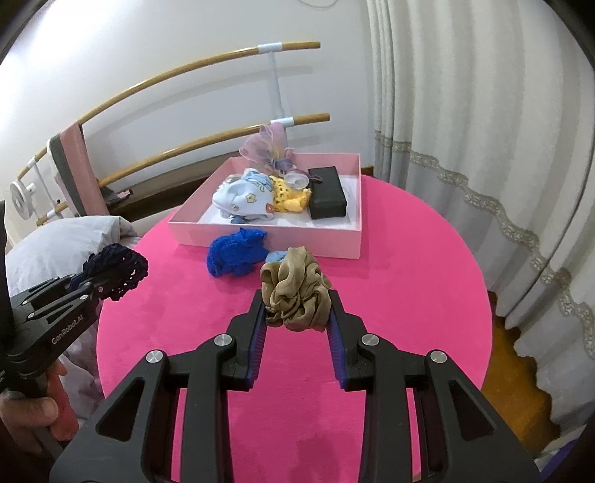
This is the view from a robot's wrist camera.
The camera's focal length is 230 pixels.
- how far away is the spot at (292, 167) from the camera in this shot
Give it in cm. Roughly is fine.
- 41 centimeters
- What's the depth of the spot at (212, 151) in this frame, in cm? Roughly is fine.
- 152 centimeters
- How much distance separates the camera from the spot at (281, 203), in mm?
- 360 millimeters
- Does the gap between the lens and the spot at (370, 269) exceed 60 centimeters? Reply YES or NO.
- NO
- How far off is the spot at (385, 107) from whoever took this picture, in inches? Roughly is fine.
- 49 inches
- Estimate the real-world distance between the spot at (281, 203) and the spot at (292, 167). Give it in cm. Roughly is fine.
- 9 centimeters
